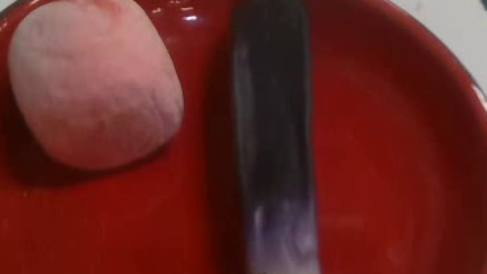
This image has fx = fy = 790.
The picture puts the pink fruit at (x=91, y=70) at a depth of 317 mm.
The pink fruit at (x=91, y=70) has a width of 64 mm.
